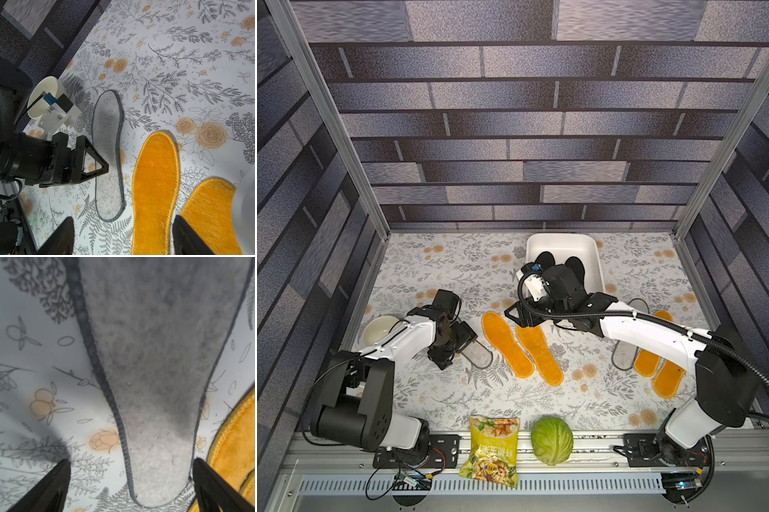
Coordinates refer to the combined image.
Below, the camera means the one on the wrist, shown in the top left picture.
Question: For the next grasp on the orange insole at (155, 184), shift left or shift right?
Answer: Right.

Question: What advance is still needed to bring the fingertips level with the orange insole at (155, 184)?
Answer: 13 cm.

